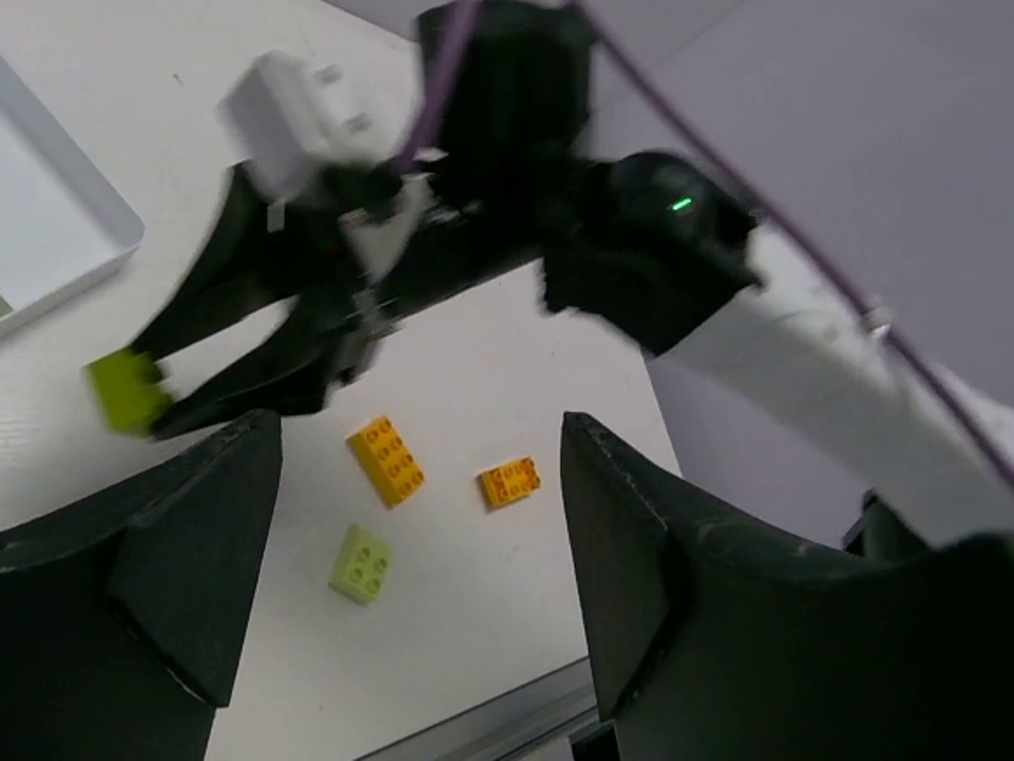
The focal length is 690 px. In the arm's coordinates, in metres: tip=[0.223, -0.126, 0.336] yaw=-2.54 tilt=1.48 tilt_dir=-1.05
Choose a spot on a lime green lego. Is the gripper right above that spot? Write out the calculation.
Lime green lego: pixel (363, 555)
Going straight down, the gripper lands at: (22, 628)
Gap right in the image ≈ 0.196 m
Gap up in the image ≈ 0.072 m
Image right, in the arm's axes = (cos(yaw), sin(yaw)) = (cos(-2.54), sin(-2.54)) = (-0.824, -0.566)
Image up, in the arm's axes = (-sin(yaw), cos(yaw)) = (0.566, -0.824)
Move = gap right × image right + gap up × image up = 0.196 × (-0.824, -0.566) + 0.072 × (0.566, -0.824) = (-0.121, -0.170) m
Target = tip + move = (0.223, -0.126) + (-0.121, -0.170) = (0.102, -0.296) m
Distance to move = √((-0.121)² + (-0.170)²) = 0.209 m
Lined up (within 0.02 m)? 0.209 ≥ 0.02, so no
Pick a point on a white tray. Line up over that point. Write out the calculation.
White tray: pixel (20, 224)
Going straight down, the gripper lands at: (22, 628)
Gap right in the image ≈ -0.076 m
Gap up in the image ≈ 0.229 m
Image right, in the arm's axes = (cos(yaw), sin(yaw)) = (cos(-2.54), sin(-2.54)) = (-0.824, -0.566)
Image up, in the arm's axes = (-sin(yaw), cos(yaw)) = (0.566, -0.824)
Move = gap right × image right + gap up × image up = -0.076 × (-0.824, -0.566) + 0.229 × (0.566, -0.824) = (0.192, -0.146) m
Target = tip + move = (0.223, -0.126) + (0.192, -0.146) = (0.415, -0.272) m
Distance to move = √(0.192² + (-0.146)²) = 0.241 m
Lined up before the move (within 0.02 m)? 0.241 ≥ 0.02, so no
